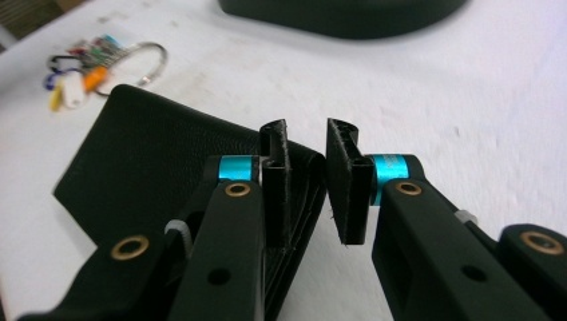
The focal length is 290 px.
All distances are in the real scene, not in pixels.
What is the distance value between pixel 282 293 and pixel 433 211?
68mm

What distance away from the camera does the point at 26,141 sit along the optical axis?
284 millimetres

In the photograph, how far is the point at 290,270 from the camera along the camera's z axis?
10.9 cm

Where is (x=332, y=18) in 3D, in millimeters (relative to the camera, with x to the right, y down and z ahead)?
(40, -116, 236)

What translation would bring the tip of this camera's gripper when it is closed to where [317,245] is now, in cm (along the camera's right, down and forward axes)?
(0.8, 3.7, 3.4)

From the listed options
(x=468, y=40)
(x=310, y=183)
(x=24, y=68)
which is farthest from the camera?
(x=24, y=68)

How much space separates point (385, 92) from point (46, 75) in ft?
1.374

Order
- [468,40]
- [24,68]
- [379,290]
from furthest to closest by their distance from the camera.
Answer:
1. [24,68]
2. [468,40]
3. [379,290]

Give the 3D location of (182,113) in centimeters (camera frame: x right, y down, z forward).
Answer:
(-5.7, -2.6, 16.4)

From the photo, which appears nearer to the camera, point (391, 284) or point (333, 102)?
point (391, 284)

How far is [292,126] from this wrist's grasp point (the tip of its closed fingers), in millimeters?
94

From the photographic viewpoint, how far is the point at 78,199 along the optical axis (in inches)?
7.21

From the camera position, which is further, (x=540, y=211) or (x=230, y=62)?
(x=230, y=62)

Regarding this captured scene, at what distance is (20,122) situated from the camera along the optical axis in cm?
31.2

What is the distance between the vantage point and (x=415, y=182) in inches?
3.07

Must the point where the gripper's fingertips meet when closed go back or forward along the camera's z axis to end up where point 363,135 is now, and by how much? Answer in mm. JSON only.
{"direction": "forward", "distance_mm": 69}

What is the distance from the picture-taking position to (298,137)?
19.4 cm

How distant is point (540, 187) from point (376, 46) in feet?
0.491

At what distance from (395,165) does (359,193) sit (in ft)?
0.046

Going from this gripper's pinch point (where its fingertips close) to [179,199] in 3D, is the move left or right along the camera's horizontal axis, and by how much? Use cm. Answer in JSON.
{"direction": "left", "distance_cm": 5.9}

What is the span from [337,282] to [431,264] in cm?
8.9

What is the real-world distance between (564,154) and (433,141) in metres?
0.058

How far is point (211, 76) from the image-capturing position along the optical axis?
0.267m

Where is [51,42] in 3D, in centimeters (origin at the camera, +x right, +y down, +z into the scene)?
(-35.9, -18.2, 44.6)

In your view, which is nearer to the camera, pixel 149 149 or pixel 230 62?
pixel 149 149

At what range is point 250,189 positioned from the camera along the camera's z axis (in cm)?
7.5

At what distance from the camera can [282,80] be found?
0.236 m
